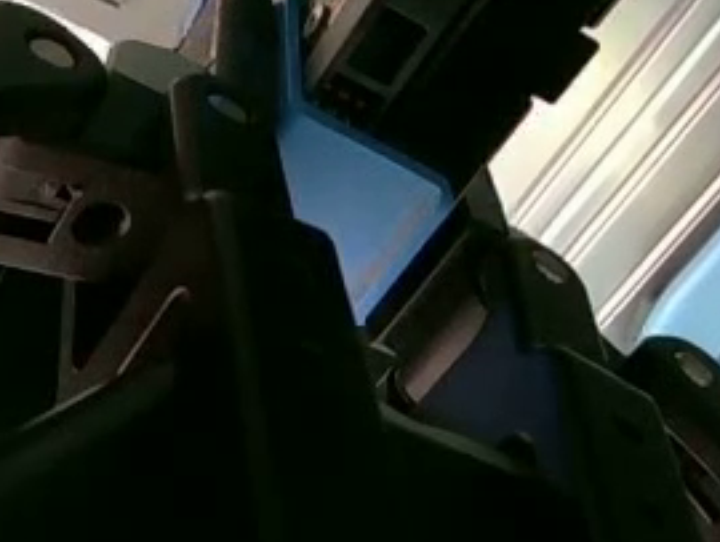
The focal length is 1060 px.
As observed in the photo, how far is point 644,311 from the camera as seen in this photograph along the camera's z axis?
557 mm

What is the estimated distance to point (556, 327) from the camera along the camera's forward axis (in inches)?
4.88

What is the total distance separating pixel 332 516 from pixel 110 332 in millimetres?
41

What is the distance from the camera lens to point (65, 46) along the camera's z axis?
0.112 m

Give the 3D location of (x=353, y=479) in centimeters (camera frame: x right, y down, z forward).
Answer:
(-0.1, 1.5, 8.0)

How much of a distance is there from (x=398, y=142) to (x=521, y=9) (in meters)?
0.024

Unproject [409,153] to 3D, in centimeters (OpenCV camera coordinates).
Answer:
(0.6, -1.6, 14.0)

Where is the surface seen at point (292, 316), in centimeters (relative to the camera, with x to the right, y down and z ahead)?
(-0.6, 0.4, 9.1)

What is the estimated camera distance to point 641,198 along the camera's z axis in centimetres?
54.6

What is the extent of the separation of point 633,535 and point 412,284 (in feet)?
0.192

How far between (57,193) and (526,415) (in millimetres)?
53

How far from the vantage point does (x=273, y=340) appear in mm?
87

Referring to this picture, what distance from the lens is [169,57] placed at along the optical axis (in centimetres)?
13.1

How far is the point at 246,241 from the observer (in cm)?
9.6

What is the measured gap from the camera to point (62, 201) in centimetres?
10.8

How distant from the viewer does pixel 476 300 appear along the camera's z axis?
133 millimetres

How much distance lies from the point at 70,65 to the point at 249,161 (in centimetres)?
2.2
